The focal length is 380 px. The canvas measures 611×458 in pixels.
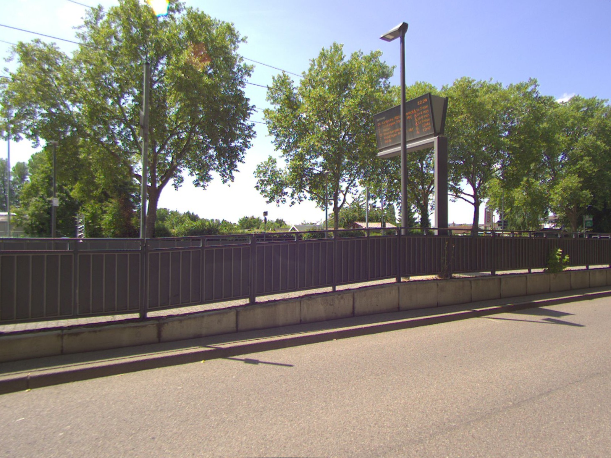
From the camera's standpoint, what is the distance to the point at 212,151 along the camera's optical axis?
31009mm

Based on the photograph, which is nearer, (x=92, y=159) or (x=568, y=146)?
(x=92, y=159)

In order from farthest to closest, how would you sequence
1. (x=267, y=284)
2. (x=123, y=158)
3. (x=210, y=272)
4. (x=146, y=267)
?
(x=123, y=158) → (x=267, y=284) → (x=210, y=272) → (x=146, y=267)

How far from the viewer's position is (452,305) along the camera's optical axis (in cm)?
681

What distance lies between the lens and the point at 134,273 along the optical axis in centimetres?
437

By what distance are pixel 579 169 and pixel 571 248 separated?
63679 mm

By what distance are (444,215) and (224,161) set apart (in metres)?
26.5

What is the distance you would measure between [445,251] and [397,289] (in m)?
1.54

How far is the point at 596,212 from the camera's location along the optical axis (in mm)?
64750

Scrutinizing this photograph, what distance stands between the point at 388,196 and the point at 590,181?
113ft

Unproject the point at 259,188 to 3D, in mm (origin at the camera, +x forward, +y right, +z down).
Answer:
(34499, -4297, -3579)

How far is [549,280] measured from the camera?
9.32 meters

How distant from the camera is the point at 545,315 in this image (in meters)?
6.70

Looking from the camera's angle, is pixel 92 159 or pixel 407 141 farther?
pixel 92 159

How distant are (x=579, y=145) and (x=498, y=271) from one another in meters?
59.7

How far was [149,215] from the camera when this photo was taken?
2801 centimetres

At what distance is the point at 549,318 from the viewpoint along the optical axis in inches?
256

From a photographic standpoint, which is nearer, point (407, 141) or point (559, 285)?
point (407, 141)

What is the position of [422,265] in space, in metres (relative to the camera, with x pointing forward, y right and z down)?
(7.11, 2.17, 0.65)

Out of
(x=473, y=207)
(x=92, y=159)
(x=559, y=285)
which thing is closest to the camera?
(x=559, y=285)

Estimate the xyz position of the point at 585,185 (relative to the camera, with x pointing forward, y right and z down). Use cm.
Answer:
(6374, 4547, -687)

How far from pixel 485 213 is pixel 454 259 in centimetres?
5672

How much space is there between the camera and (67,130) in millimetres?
24055
